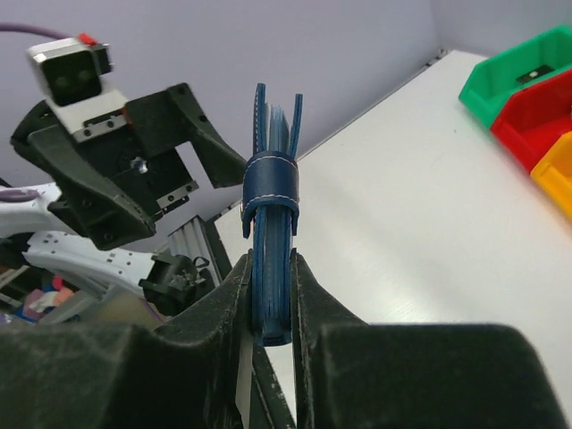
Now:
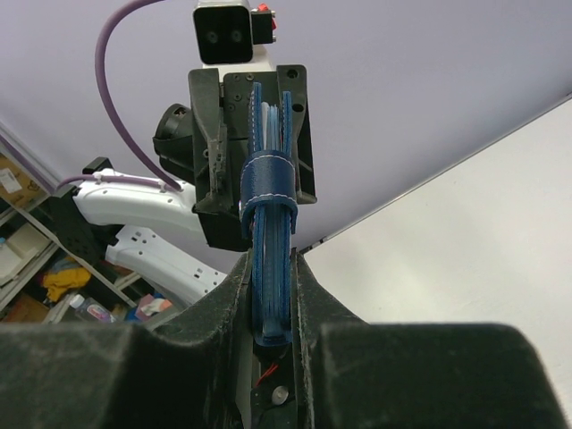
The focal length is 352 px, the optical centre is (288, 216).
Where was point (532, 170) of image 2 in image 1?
[399, 131]
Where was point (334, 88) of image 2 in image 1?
[230, 60]
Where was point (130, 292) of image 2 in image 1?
[10, 291]
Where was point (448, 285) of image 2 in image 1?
[344, 232]
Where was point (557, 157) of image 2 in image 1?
[416, 120]
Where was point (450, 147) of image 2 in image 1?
[336, 114]
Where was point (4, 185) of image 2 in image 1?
out of view
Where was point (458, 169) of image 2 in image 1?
[344, 133]
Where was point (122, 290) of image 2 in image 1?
[1, 290]
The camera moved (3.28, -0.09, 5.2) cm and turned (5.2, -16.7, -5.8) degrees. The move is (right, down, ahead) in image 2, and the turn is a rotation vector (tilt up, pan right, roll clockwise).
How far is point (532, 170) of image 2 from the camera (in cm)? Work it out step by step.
Same point in image 1: (399, 131)
Lens distortion: small
With the camera's turn undone = (399, 131) rotated by (-5.2, 16.7, 5.8) degrees = (532, 173)
Parallax in y = 173 - 170 = 3 px, too small to triangulate
Depth by eye: about 59.2 cm
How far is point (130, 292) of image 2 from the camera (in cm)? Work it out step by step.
Same point in image 1: (10, 291)
Lens distortion: small
With the camera's turn undone = (10, 291) rotated by (-5.2, 16.7, 5.8) degrees = (139, 290)
Parallax in x = 139 - 130 = 9 px, too small to triangulate
Depth by eye: about 257.0 cm
